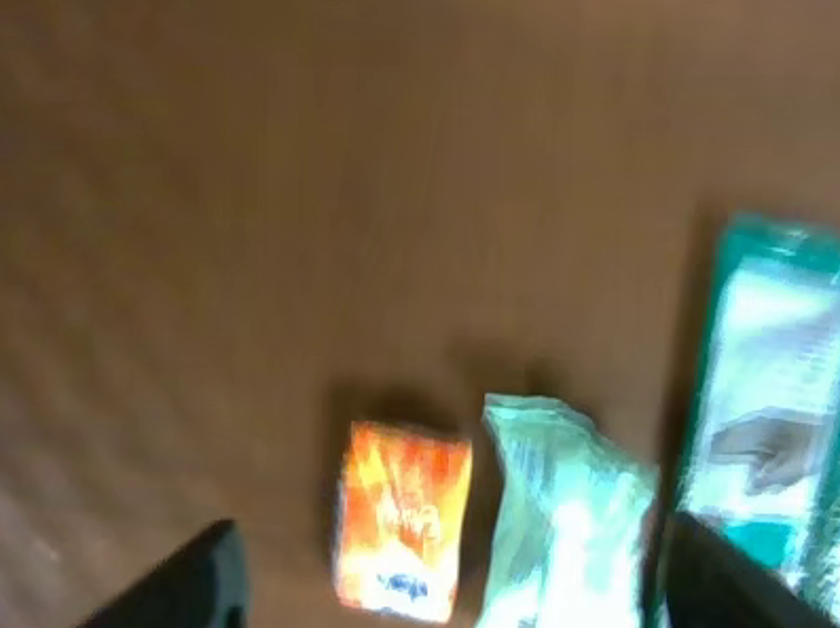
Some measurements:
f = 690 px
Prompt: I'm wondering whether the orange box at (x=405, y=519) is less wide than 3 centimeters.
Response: no

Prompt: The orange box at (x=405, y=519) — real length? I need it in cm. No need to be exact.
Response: 8 centimeters

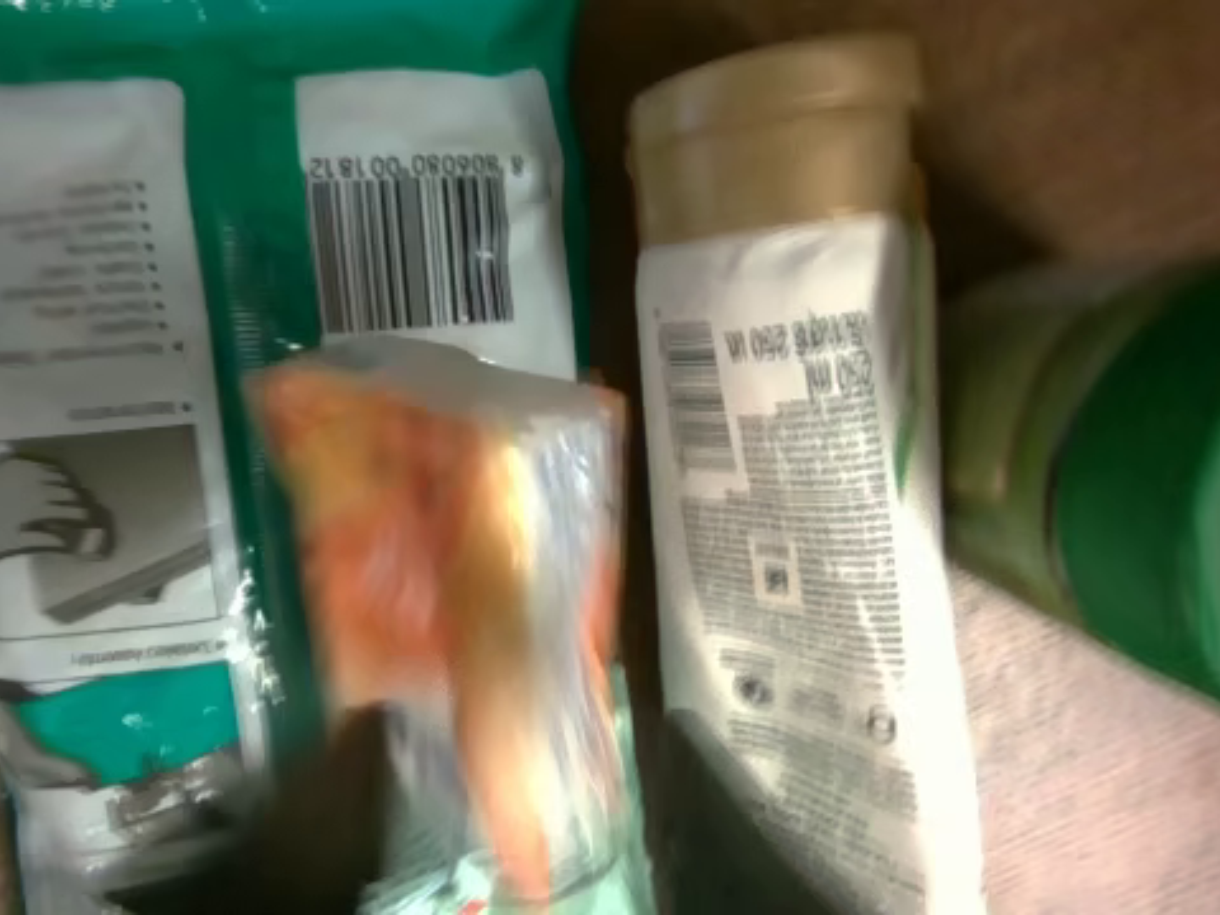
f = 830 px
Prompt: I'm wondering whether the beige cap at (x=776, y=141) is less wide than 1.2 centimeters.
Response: no

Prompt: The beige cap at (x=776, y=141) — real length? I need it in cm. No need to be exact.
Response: 4 centimeters

